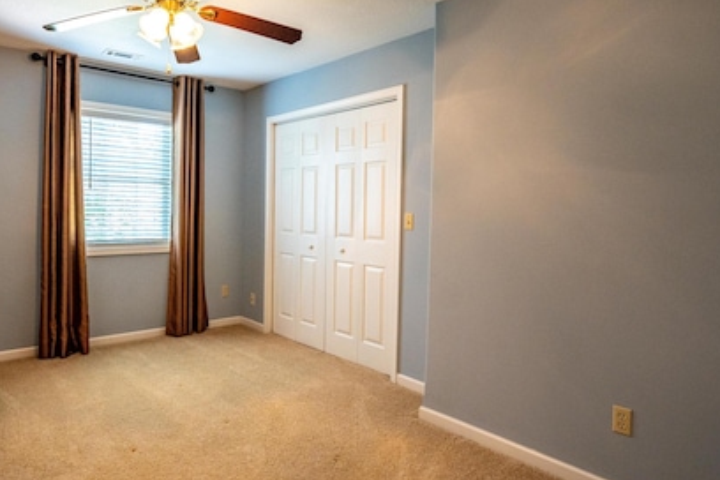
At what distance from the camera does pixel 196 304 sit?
4759 mm

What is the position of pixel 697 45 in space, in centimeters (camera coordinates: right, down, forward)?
(134, -79, 218)

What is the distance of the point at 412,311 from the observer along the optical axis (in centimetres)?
369

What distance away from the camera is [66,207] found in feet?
12.4

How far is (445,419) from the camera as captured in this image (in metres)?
3.04

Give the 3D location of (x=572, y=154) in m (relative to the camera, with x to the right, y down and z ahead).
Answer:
(0.99, -0.41, 2.52)

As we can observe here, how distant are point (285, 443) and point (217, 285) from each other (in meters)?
2.64

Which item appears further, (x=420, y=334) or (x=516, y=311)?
(x=420, y=334)

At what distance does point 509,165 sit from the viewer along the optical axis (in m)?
2.73

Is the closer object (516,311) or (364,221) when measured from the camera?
(516,311)

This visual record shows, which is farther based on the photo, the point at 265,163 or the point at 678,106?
the point at 265,163

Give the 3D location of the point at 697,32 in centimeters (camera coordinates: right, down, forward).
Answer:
(134, -84, 218)

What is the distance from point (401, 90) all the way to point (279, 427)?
7.91 ft

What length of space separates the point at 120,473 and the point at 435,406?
1775 mm

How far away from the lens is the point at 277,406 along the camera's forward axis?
317cm

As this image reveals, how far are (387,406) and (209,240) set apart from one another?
2583 millimetres

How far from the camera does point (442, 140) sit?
297 cm

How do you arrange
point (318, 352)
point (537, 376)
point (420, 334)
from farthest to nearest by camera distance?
1. point (318, 352)
2. point (420, 334)
3. point (537, 376)

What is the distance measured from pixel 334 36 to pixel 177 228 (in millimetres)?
2318

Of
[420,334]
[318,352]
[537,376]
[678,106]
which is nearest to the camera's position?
[678,106]

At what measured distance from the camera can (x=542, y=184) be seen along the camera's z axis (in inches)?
103

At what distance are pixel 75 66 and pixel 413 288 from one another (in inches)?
128

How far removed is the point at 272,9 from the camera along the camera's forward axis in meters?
3.00
